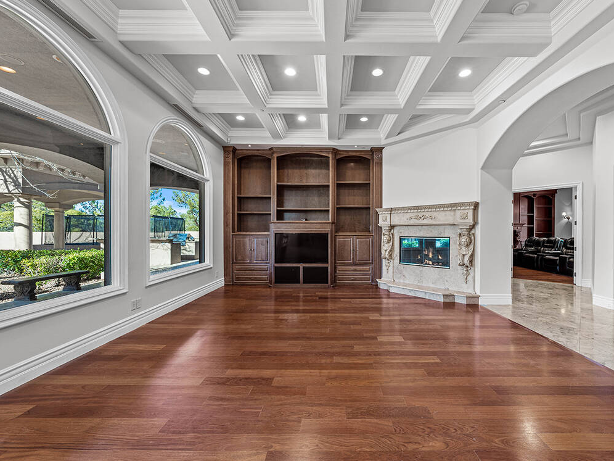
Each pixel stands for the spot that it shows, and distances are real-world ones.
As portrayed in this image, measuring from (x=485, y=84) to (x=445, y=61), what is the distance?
1.08 m

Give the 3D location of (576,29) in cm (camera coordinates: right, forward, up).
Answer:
(233, 219, 172)

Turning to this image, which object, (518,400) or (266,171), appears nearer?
(518,400)

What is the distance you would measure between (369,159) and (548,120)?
3139 millimetres

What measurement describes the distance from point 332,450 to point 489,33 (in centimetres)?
351

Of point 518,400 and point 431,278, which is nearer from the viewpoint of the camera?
point 518,400

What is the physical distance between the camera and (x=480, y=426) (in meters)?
1.50

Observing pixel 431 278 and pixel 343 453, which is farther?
pixel 431 278

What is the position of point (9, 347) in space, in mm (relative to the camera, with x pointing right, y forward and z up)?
(-2048, 2108, -816)

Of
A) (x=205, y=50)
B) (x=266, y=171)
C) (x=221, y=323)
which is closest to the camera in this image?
(x=205, y=50)

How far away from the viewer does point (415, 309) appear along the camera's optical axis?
3.86 meters

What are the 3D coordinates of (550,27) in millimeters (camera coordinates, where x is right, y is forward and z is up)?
(2260, 2367, 1867)

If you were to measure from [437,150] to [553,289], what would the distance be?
3.55 metres

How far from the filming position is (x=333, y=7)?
7.20 feet

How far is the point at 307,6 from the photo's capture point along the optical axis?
8.08ft

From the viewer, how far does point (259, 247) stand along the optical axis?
19.2 feet

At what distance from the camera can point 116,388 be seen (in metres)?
2.08

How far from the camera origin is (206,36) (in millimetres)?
2668

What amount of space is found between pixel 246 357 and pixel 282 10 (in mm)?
3115

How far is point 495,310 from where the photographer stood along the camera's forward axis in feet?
12.1

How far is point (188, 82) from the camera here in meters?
3.80

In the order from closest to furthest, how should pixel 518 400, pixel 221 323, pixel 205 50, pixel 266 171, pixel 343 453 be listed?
pixel 343 453
pixel 518 400
pixel 205 50
pixel 221 323
pixel 266 171

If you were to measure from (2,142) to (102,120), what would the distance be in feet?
2.88
